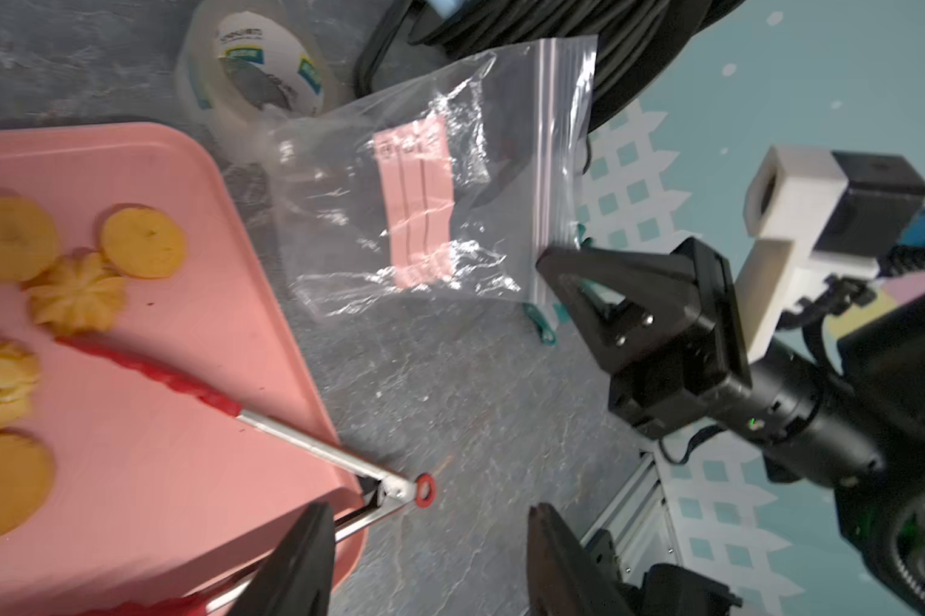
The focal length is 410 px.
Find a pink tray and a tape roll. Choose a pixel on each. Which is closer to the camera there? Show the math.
Pink tray: at (181, 493), depth ≈ 23.3 cm
Tape roll: at (249, 60), depth ≈ 32.1 cm
Comparison: 23.3 < 32.1
Answer: pink tray
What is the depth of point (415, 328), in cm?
38.7
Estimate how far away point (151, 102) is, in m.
0.269
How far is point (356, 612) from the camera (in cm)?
28.9
